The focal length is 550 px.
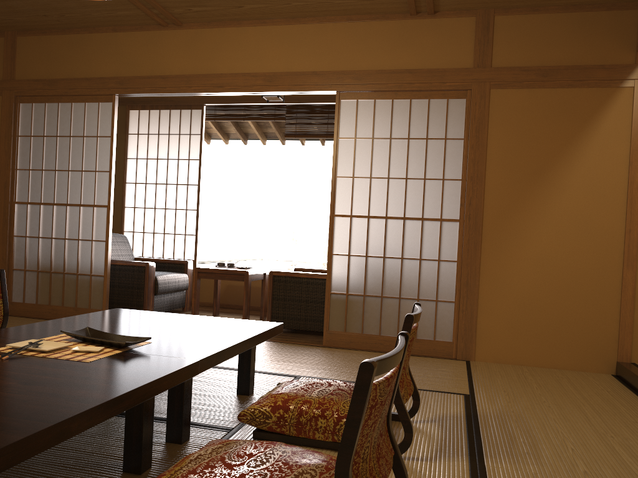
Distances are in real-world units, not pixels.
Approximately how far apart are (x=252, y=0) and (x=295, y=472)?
3466mm

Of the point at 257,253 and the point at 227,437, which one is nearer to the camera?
the point at 227,437

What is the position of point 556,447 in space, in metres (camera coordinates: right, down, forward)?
(0.98, 0.82, 2.28)

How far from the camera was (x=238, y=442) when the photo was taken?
1.73 m

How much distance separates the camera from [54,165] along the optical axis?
8.22 meters

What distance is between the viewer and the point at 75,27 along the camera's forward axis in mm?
4669

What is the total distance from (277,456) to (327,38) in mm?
3395

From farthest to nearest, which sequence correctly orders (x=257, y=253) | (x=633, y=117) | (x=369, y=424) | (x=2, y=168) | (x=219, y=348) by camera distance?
(x=257, y=253) → (x=2, y=168) → (x=633, y=117) → (x=219, y=348) → (x=369, y=424)

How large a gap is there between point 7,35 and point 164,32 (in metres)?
1.52

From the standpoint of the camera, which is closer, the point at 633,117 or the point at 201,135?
the point at 633,117

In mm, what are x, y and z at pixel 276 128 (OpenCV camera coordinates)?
(-566, -1638, 7438)

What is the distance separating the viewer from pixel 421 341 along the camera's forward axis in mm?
4045

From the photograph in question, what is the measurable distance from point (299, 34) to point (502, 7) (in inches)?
58.2

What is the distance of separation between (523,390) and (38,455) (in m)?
2.49

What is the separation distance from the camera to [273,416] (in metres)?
2.15

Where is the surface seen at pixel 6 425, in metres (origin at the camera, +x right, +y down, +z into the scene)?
(-0.69, 0.39, 1.22)

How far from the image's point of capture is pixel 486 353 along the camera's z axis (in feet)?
12.9

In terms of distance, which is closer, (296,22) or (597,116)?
(597,116)

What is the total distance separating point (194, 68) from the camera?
4448mm

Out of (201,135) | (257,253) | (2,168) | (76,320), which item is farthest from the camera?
(257,253)

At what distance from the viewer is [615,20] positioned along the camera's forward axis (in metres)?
3.72

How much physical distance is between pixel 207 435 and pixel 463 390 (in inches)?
61.2

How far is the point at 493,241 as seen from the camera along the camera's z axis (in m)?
3.91
